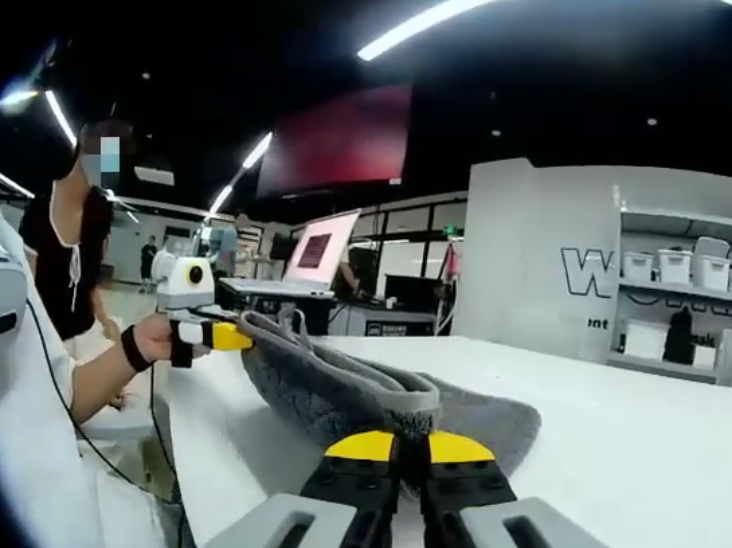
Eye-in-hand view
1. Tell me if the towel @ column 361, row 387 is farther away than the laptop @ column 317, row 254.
No.
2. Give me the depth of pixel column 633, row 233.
~173.1 centimetres.
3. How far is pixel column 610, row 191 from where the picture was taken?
~204.4 centimetres.
